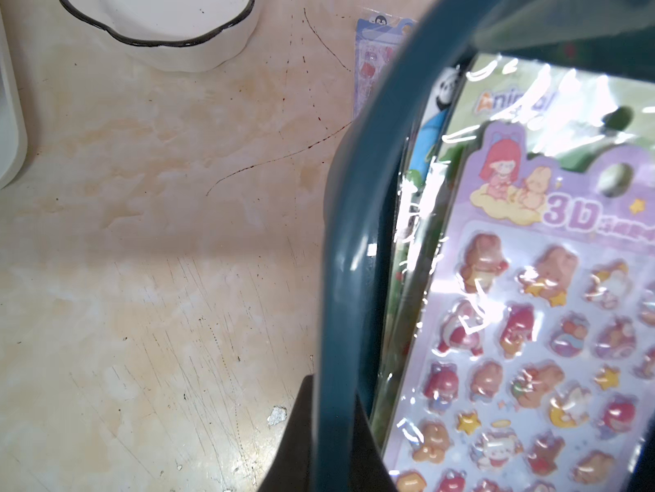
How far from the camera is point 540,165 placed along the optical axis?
0.086m

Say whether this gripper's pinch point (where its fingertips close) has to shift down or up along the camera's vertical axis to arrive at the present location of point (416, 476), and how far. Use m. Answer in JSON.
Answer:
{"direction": "down", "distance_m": 0.034}

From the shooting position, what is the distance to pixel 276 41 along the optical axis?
0.716 feet

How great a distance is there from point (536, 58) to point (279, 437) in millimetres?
233

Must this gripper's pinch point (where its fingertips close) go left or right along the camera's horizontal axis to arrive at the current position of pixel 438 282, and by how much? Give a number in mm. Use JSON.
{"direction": "right", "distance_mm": 38}

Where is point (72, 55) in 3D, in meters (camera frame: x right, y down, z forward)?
(-0.183, -0.128, 0.189)

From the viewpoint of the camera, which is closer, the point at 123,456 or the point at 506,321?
the point at 506,321

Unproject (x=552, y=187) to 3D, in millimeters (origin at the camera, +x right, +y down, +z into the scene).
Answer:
(71, -17, 88)

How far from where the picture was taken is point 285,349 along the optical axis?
0.200 metres

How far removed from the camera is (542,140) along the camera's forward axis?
84mm

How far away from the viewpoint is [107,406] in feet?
0.581

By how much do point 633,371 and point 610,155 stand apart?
0.077m

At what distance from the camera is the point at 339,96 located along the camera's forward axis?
224mm

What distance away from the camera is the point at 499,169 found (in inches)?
3.34

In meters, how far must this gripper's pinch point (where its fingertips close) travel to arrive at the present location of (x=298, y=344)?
0.109

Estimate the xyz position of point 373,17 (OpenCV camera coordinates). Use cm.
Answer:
(4.0, -18.7, 23.5)

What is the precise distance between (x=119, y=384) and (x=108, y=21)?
0.763ft

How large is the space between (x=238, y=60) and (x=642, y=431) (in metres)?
0.299

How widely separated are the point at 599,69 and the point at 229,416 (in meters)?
0.247

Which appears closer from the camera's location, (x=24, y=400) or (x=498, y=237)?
(x=498, y=237)

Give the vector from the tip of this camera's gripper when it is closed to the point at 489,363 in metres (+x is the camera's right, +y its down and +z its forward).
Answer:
(0.059, -0.009, 0.003)

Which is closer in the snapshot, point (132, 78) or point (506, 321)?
point (506, 321)

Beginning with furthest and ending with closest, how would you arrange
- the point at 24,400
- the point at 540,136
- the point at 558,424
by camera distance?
1. the point at 24,400
2. the point at 558,424
3. the point at 540,136

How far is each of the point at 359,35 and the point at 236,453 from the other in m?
0.316

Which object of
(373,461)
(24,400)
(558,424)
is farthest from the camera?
(24,400)

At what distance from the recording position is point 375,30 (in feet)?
0.769

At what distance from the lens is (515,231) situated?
90 millimetres
